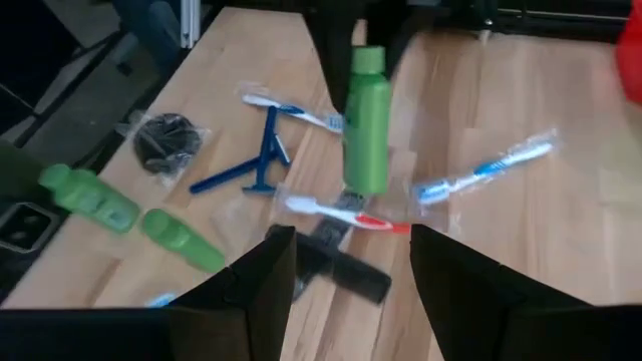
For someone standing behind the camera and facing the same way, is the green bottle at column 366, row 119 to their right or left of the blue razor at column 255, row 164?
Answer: Right.
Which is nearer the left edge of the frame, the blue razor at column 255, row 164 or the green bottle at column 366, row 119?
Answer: The blue razor.
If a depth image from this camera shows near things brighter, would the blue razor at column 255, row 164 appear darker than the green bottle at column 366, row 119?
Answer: Yes.
